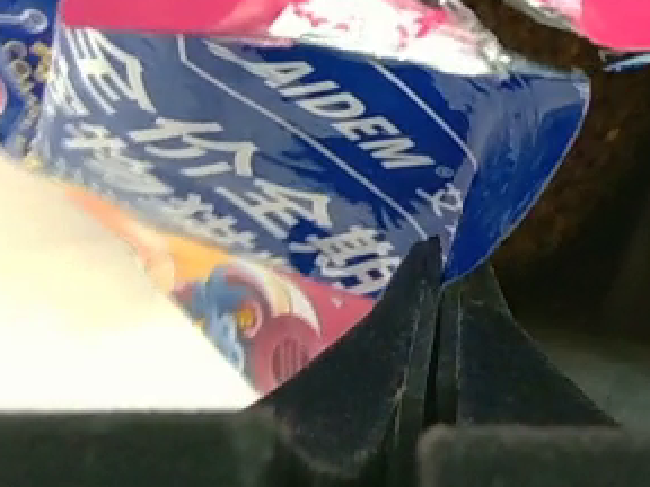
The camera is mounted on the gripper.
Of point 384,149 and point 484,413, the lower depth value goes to point 484,413.
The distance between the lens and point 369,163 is 12.8 cm.
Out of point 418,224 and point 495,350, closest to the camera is point 495,350.
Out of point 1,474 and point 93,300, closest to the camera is point 1,474.
